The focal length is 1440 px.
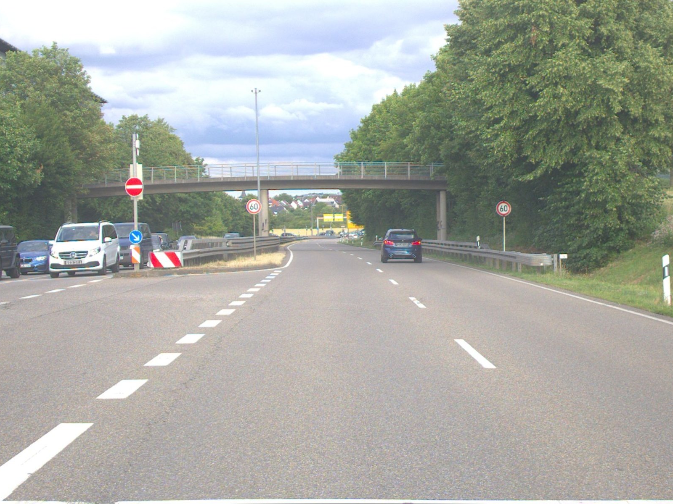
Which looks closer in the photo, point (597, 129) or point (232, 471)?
point (232, 471)

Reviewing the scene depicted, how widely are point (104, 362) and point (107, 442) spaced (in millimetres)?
6212

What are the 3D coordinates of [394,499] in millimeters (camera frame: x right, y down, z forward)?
(323, 1374, 8045)

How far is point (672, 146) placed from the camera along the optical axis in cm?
4905

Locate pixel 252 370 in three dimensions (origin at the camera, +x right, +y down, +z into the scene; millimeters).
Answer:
(-889, 1248, 15267)

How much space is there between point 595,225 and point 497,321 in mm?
28650

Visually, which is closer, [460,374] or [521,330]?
[460,374]

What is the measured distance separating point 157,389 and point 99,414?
180 cm

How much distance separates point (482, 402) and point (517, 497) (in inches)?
174

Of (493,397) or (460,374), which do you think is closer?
(493,397)

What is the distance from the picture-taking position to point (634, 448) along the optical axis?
10027 mm

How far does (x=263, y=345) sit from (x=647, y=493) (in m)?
10.8

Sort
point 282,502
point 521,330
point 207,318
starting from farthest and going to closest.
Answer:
point 207,318 → point 521,330 → point 282,502

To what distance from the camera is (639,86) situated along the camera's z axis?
49.6 metres

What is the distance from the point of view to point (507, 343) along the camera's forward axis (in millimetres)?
19099

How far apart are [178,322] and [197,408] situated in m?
11.2

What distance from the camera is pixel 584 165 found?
52.9 meters

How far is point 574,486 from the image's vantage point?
8527 millimetres

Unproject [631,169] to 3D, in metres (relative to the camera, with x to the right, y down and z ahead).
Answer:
(9.91, -2.75, 48.44)

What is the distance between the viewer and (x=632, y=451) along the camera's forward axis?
9.85 metres

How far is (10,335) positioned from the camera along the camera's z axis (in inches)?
810

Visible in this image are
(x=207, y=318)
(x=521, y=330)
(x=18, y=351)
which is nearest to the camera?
(x=18, y=351)

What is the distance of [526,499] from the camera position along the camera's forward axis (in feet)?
26.2
